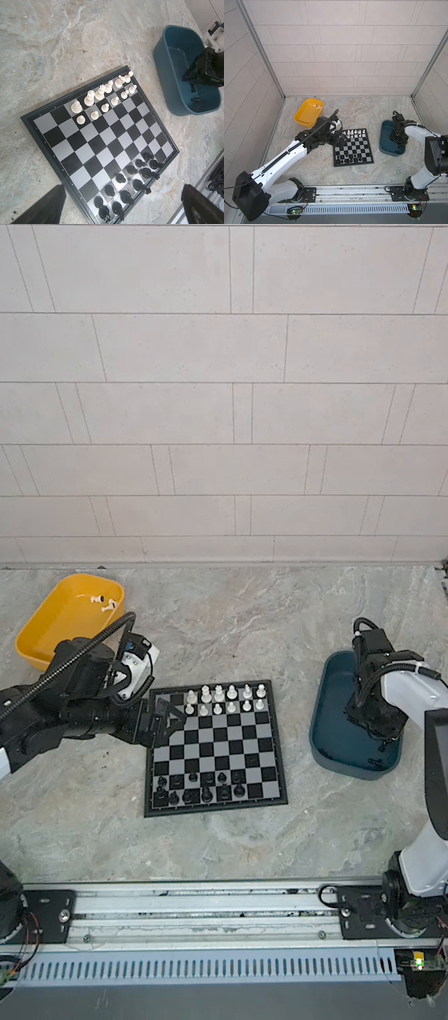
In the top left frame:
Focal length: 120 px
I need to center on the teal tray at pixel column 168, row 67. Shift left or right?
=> It's right for the teal tray at pixel column 168, row 67.
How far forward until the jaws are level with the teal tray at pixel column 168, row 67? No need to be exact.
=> Roughly 29 cm.
